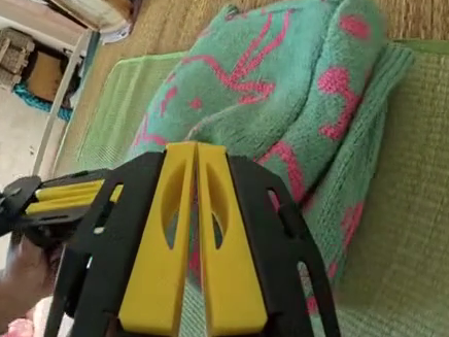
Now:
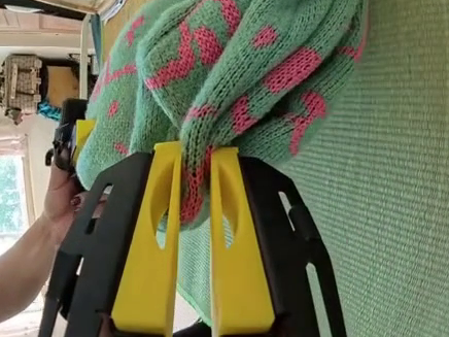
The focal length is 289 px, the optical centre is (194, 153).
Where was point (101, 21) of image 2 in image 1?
[100, 40]
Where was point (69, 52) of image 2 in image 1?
[64, 46]
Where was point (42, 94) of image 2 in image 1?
[23, 76]
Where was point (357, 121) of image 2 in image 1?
hidden
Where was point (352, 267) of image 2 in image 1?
out of view
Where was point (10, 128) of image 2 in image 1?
out of view
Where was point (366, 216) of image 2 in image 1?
out of view
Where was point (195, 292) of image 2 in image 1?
out of view
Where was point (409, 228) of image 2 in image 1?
out of view
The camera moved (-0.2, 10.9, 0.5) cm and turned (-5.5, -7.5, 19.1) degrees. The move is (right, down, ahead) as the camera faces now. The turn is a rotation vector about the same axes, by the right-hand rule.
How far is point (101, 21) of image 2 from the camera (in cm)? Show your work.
Same point in image 1: (100, 40)
Lens distortion: too large to triangulate
Depth by eye ~ 105.6 cm
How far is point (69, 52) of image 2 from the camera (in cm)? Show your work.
Same point in image 1: (64, 46)
Lens distortion: too large to triangulate
Depth by eye ~ 204.5 cm
